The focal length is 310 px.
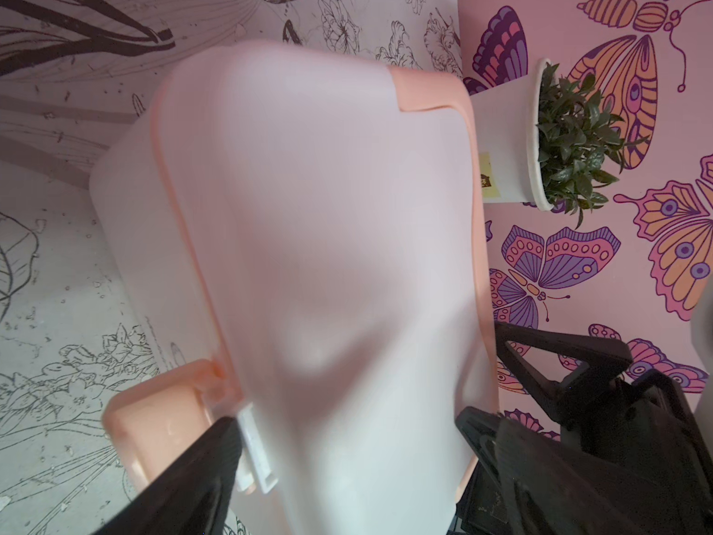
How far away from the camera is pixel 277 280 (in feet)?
0.281

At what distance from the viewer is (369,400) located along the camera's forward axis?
0.110 metres

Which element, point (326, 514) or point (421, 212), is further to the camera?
point (421, 212)

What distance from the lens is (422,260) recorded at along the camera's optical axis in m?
0.129

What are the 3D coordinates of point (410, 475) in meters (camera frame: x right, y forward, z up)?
(0.023, 0.131, -0.082)

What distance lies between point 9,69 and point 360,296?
19.3 cm

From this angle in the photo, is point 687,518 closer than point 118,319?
Yes

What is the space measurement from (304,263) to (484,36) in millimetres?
609

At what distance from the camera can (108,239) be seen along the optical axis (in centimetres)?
16.8

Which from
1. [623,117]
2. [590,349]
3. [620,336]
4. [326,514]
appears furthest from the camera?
[620,336]

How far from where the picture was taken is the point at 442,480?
153mm

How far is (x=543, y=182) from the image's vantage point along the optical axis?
0.341m

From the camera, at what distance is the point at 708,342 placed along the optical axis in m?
0.130

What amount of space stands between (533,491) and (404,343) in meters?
0.058

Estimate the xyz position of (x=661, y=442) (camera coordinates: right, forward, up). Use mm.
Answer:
(142, 140, -76)

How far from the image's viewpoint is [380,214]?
4.24 inches

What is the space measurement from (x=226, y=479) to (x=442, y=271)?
4.17 inches

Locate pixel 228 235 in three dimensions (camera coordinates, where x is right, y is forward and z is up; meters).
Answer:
(-0.032, 0.080, 0.008)

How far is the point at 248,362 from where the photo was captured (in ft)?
0.291

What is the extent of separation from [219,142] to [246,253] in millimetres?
26

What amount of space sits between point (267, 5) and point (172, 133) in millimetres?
234

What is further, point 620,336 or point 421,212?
point 620,336

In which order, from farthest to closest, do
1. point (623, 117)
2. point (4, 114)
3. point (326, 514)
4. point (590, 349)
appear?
point (623, 117)
point (590, 349)
point (4, 114)
point (326, 514)
